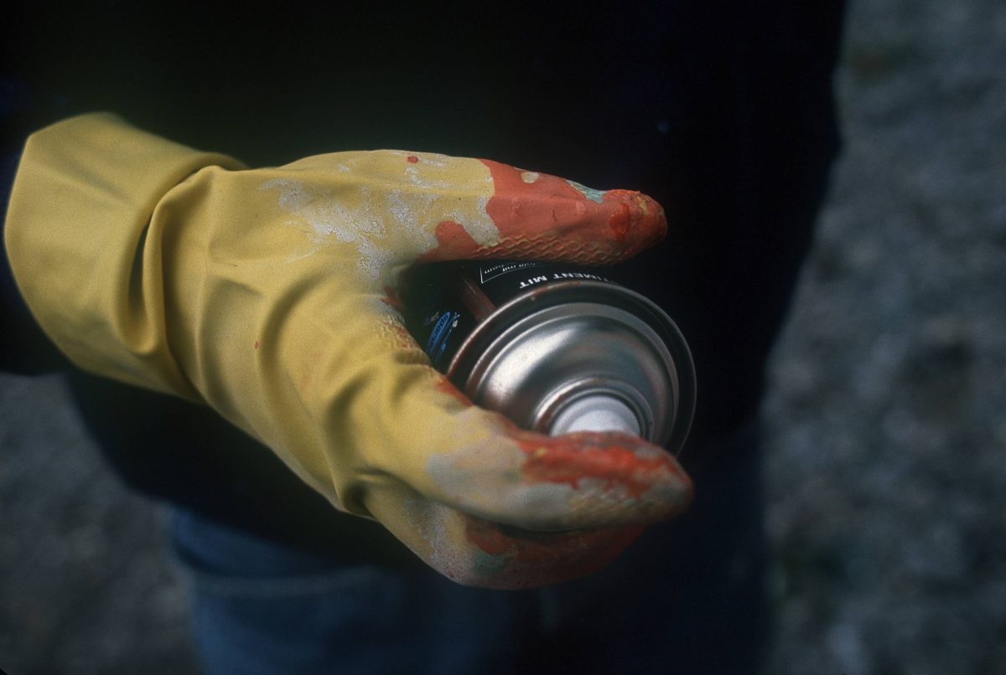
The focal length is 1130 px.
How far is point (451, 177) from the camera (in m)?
0.334
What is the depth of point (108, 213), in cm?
34.0
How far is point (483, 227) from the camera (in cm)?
32.4
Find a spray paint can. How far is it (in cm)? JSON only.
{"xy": [554, 347], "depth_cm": 29.9}
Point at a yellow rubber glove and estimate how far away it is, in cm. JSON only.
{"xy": [338, 331], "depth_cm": 30.8}
